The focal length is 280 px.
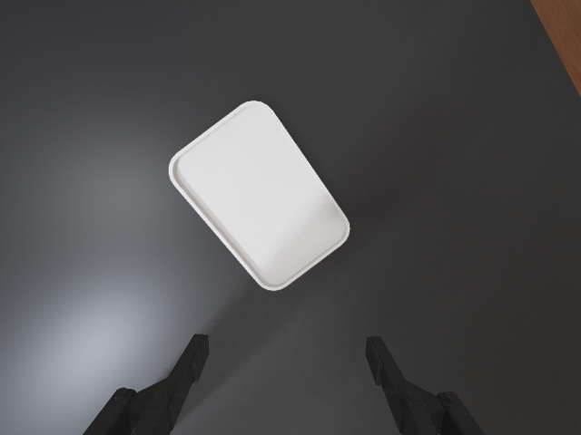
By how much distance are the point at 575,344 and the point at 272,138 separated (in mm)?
702

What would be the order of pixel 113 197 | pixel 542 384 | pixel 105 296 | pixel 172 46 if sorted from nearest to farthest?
1. pixel 172 46
2. pixel 113 197
3. pixel 105 296
4. pixel 542 384

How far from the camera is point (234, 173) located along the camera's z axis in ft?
1.261

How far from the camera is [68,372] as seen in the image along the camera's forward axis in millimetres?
408

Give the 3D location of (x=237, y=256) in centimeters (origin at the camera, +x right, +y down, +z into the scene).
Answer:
(-7.6, 5.6, 39.9)

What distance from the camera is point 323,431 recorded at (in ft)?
1.631

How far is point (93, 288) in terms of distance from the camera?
1.279 feet

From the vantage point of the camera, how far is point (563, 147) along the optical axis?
0.455 m

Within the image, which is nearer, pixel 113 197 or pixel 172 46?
pixel 172 46

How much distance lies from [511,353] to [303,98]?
0.598 meters

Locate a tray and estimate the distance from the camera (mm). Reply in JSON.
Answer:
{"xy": [260, 196], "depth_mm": 396}

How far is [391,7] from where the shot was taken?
0.375 m

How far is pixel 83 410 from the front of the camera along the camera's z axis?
0.423 m

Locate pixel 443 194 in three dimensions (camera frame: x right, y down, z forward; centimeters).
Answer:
(24.2, -3.7, 44.0)

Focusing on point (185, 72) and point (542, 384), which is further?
point (542, 384)

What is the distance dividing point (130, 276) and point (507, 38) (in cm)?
64.3

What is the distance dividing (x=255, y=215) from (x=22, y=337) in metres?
0.366

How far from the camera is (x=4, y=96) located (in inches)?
13.04
